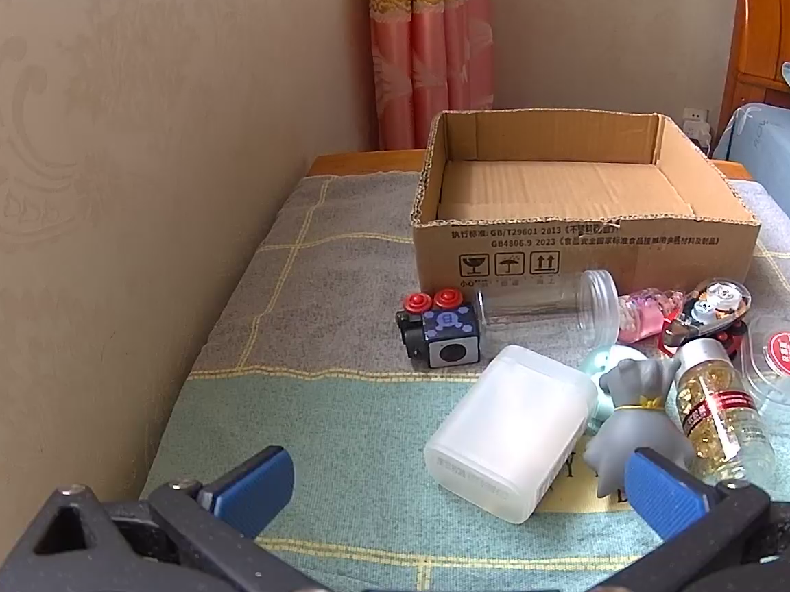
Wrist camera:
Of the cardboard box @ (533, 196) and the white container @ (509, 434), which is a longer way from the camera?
Probably the cardboard box.
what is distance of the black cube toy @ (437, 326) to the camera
Roughly 33.3 centimetres.
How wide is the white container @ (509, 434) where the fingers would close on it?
I'd say 6.3 centimetres.
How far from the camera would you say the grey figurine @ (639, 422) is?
It's roughly 25.3 centimetres from the lens.
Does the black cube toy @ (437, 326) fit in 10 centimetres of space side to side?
Yep.
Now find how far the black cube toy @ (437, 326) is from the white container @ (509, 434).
About 10.4 centimetres apart.
